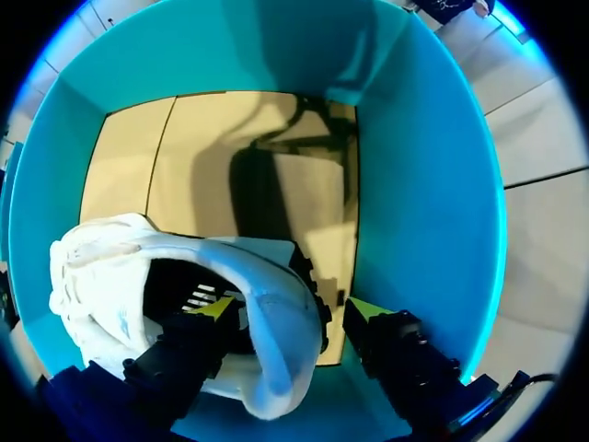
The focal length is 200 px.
Query: Depth estimate for the spot at pixel (153, 152), please.
Options: 28.6cm | 50.5cm | 9.1cm | 16.2cm
Result: 16.2cm
Query: For this image, is the spot at pixel (185, 210) less than 11cm away from the camera?
Options: No | Yes
Result: No
Query: Is the distance from the camera to the spot at pixel (364, 90) smaller than the distance from the camera to the spot at pixel (399, 193)?
Options: No | Yes
Result: No
